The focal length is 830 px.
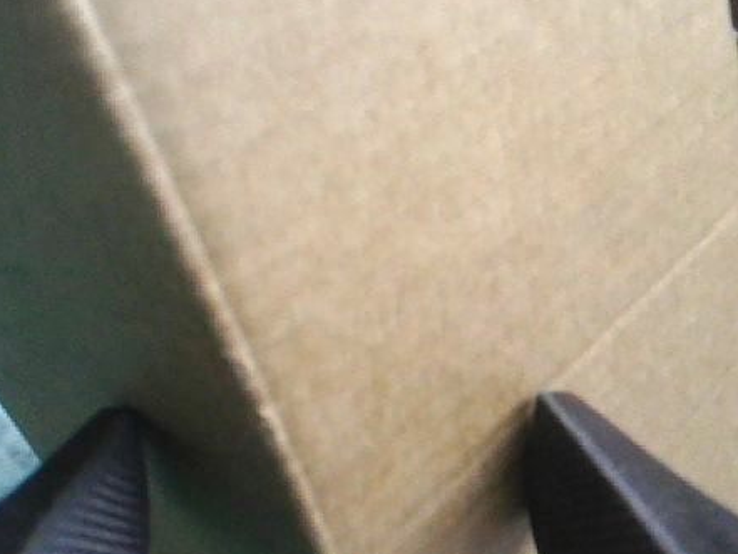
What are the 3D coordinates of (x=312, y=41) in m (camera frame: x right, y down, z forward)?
(-0.006, -0.024, 0.084)

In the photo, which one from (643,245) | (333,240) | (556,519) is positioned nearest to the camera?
(333,240)

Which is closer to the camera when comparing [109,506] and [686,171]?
[109,506]

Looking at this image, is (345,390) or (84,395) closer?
(345,390)

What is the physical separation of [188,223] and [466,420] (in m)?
0.052

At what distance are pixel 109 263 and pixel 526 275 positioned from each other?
0.056 meters

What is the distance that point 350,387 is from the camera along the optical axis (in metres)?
0.095

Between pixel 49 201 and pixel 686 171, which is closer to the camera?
pixel 49 201

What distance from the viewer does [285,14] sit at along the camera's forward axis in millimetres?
81

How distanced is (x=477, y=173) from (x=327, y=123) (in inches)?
1.01

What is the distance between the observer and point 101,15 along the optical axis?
0.068 metres

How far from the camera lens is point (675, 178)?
140 mm

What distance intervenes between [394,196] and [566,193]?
0.034 m

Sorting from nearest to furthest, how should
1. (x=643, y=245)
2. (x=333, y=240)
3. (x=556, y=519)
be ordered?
(x=333, y=240)
(x=556, y=519)
(x=643, y=245)

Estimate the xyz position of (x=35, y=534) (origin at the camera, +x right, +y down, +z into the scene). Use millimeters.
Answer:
(-33, 26, 83)

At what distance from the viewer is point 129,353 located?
10.4 cm

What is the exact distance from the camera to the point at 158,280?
3.34 inches

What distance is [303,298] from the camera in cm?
8.8

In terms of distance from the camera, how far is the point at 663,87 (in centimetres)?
13.2

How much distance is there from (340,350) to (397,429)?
15 millimetres

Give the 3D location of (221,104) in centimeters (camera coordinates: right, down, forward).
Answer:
(-1.4, -1.6, 7.7)

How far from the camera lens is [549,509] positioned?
113mm

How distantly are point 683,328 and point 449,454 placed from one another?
0.206ft
